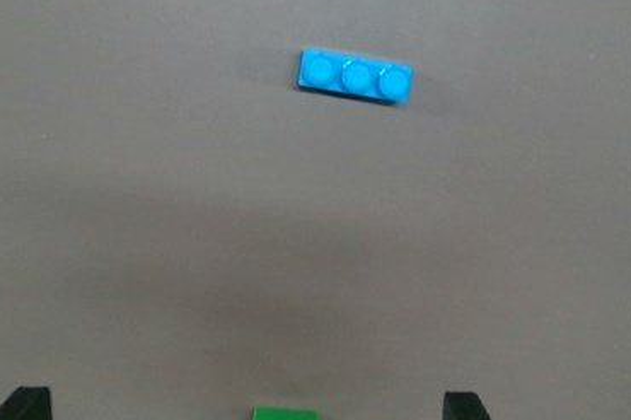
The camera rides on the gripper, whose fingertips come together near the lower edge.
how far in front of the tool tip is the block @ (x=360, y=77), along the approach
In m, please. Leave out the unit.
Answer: 0.399
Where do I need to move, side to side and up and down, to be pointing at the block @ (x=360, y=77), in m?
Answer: right by 0.067, up by 0.092
